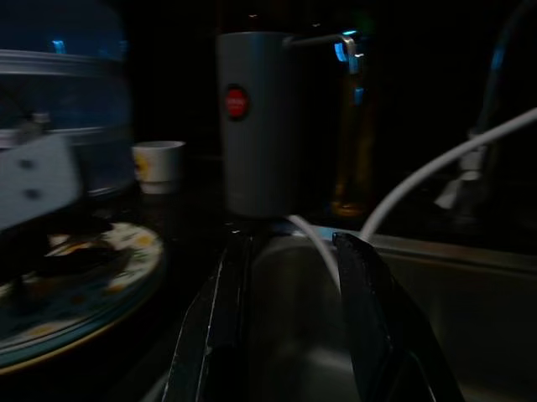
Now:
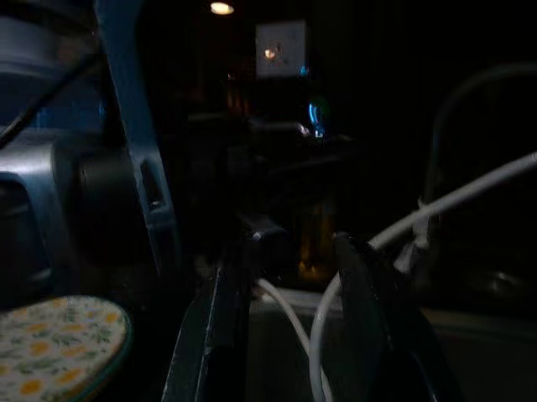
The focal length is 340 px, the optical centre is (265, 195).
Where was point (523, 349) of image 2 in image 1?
out of view
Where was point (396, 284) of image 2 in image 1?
on the gripper
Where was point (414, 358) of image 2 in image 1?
on the gripper
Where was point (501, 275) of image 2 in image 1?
out of view
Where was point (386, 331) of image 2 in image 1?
on the gripper
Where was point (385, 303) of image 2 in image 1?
on the gripper
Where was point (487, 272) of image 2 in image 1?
out of view
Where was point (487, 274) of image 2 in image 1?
out of view
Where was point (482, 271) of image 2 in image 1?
out of view
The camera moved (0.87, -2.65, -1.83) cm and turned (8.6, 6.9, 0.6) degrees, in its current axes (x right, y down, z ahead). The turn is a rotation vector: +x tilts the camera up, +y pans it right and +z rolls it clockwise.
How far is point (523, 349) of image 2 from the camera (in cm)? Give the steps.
Match in image 1: out of view, so can't triangulate
Depth by eye: about 42.1 cm
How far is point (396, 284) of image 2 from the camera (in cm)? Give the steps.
Match in image 1: it moves with the camera, so can't triangulate
Depth by eye: about 8.0 cm
